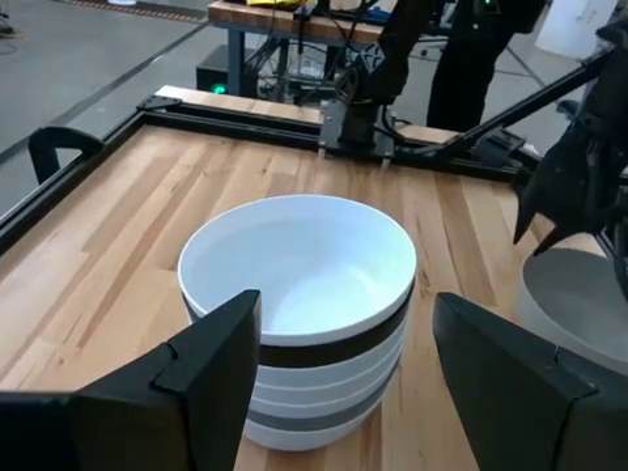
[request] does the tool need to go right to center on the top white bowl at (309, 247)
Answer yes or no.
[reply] no
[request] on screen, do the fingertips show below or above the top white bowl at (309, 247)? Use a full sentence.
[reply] In the 2D image, the fingertips are below the top white bowl at (309, 247).
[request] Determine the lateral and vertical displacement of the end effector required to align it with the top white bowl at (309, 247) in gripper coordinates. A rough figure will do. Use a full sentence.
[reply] In the end effector's frame, pointing the fingers straight at the top white bowl at (309, 247) calls for a shift of 2cm to the left and 6cm down.
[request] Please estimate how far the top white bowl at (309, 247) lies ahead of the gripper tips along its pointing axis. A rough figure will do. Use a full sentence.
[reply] Ignoring sideways offset, the top white bowl at (309, 247) is ahead of the fingertips along the gripper's axis by 20cm.
